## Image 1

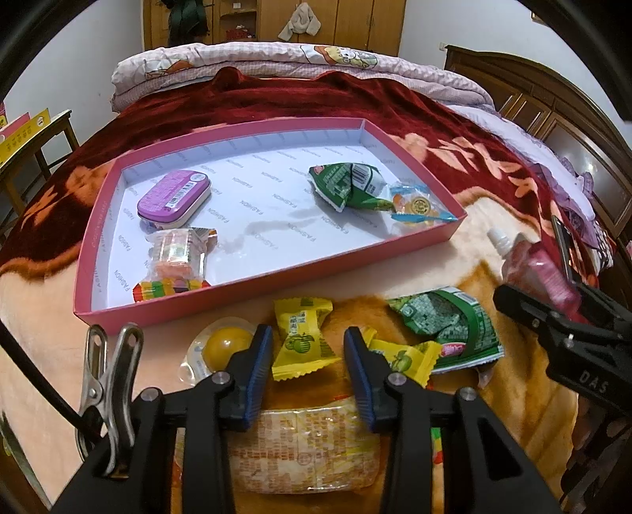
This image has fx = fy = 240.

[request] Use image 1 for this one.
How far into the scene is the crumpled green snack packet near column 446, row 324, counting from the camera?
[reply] 0.106 m.
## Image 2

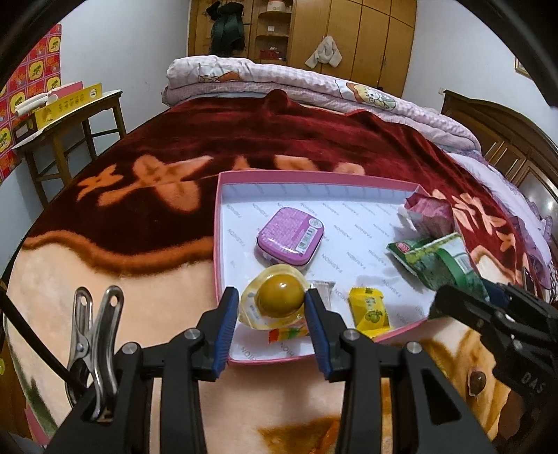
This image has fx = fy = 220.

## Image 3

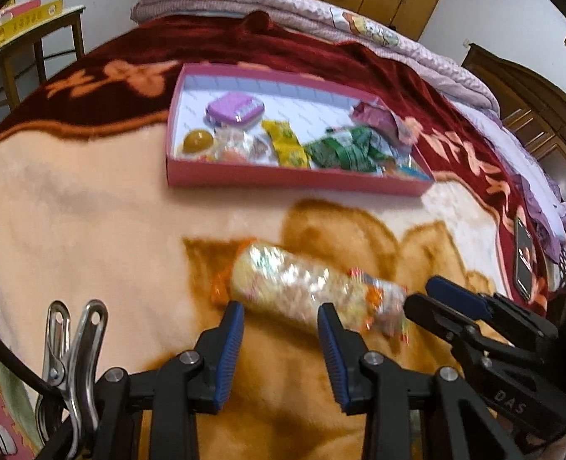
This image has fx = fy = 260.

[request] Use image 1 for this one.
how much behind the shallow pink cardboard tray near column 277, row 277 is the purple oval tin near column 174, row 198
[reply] 0.033 m.
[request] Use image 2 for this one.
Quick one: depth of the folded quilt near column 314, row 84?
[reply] 0.746 m.
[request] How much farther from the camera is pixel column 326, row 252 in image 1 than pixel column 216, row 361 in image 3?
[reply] 0.087 m.
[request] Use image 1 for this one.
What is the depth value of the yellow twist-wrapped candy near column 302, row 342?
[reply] 0.107 m.
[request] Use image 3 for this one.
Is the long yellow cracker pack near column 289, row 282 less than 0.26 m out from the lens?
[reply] Yes.
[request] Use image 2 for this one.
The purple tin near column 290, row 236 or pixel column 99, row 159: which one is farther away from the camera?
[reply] Pixel column 99, row 159.
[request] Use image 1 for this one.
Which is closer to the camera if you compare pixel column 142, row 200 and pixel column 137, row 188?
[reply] Pixel column 142, row 200.
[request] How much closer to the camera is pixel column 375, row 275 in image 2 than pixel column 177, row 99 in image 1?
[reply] 0.261 m.
